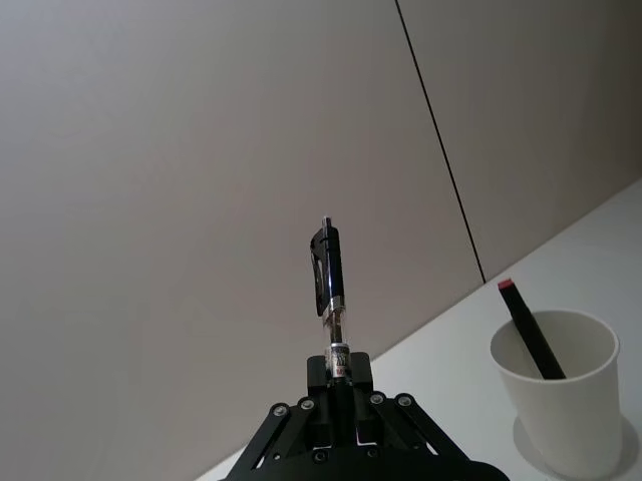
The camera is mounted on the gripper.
1. What distance is the surface at (x=223, y=381) from the camera at?
19 in
2. What distance separates the surface at (x=295, y=207) from the camera?
19 in
3. Depth to the pen holder, please.
10 in
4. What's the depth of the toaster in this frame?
Not in the image
